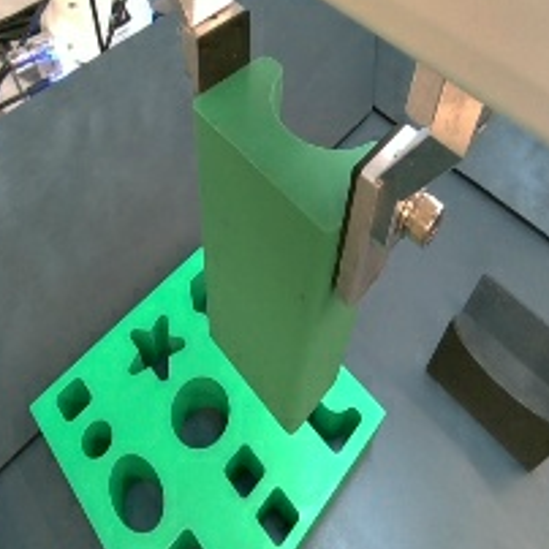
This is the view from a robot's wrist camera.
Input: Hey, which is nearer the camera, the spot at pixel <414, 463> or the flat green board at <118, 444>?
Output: the flat green board at <118, 444>
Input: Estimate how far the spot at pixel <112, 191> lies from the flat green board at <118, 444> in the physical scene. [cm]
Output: 19.6 centimeters
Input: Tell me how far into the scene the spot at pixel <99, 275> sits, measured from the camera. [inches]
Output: 17.1 inches
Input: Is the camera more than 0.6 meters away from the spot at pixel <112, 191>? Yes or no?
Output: no
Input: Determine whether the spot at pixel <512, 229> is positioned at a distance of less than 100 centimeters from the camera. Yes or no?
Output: yes
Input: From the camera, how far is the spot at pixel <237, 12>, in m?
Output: 0.140 meters
